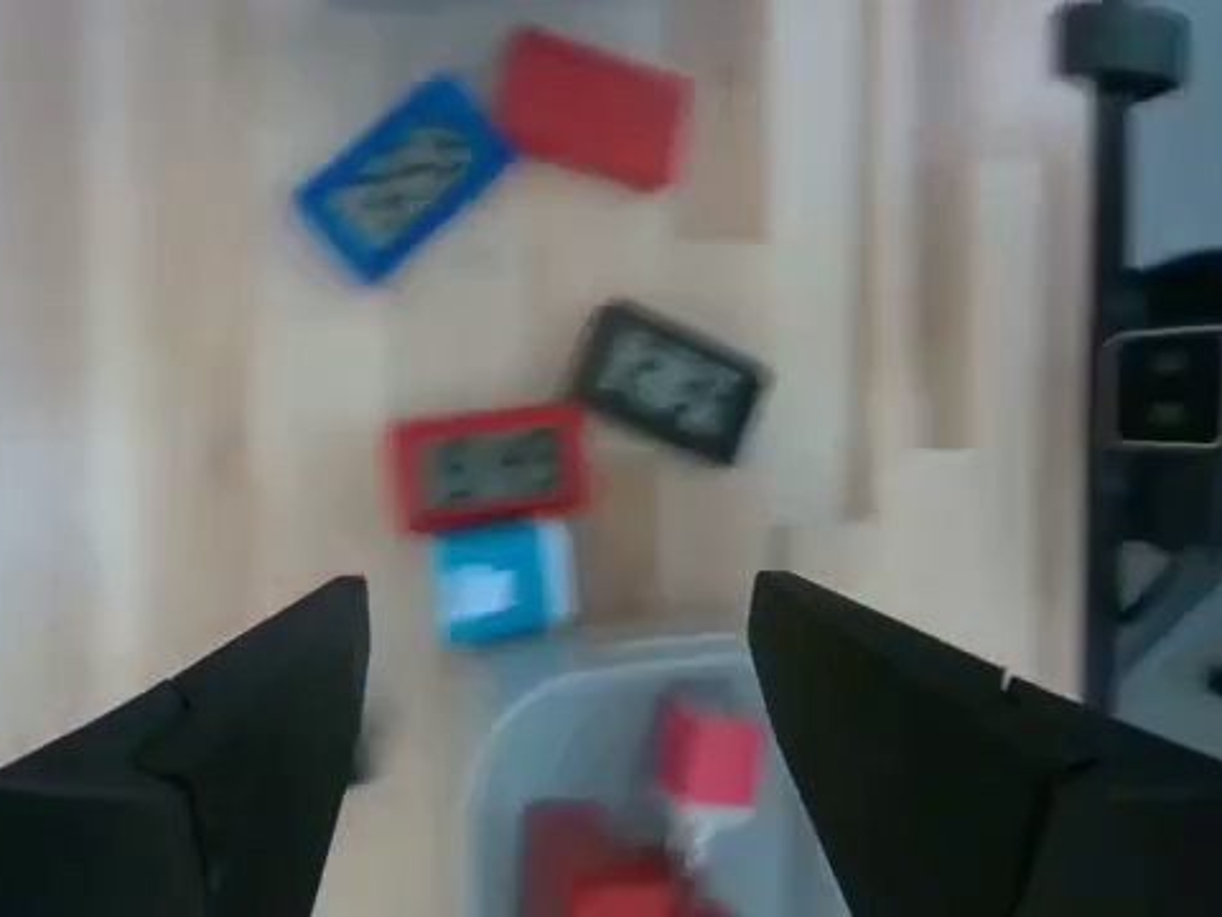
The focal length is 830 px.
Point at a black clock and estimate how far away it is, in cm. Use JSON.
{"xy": [658, 378], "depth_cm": 27.6}
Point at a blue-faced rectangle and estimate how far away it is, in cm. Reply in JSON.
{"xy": [431, 154], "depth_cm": 25.5}
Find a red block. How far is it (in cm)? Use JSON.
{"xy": [589, 105], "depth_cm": 26.3}
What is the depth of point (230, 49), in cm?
25.2
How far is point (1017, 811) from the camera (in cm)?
6.1
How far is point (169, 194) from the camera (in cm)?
24.9
